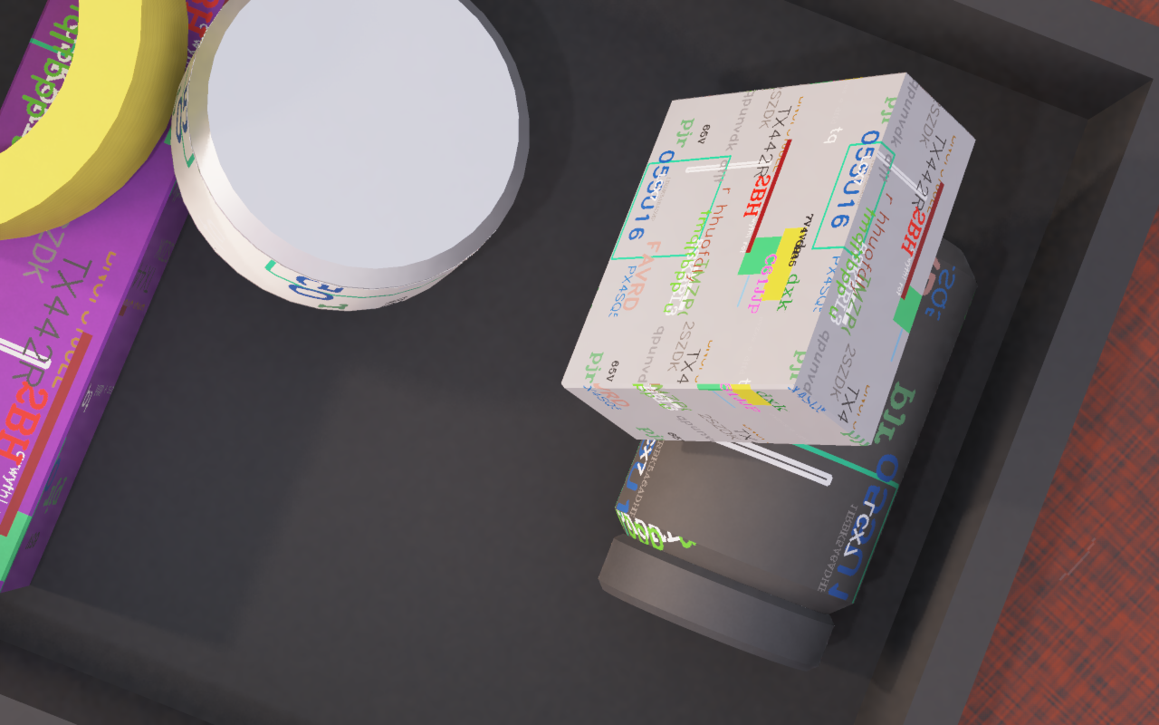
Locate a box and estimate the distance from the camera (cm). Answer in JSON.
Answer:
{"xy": [772, 264], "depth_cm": 52.8}

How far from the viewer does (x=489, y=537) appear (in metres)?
0.635

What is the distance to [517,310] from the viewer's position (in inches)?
25.08

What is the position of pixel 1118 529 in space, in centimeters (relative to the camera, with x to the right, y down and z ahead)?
(14.5, 4.5, 63.8)

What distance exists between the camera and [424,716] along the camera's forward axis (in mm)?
633

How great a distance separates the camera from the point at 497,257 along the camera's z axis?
63.8cm

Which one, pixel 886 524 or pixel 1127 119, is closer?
pixel 1127 119

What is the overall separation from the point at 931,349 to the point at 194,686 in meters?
0.215

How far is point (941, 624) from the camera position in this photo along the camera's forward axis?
563 mm

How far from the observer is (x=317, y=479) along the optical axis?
63.6 cm

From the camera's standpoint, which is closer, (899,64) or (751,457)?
(751,457)

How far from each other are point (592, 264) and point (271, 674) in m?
0.139

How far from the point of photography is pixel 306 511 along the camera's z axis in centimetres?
63.5

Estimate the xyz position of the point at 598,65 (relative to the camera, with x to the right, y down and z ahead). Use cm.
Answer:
(0.5, -8.0, 63.9)

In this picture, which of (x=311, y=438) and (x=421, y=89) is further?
(x=311, y=438)

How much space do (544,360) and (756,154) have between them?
0.111m

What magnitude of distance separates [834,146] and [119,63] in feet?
0.543

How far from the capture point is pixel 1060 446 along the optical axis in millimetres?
564
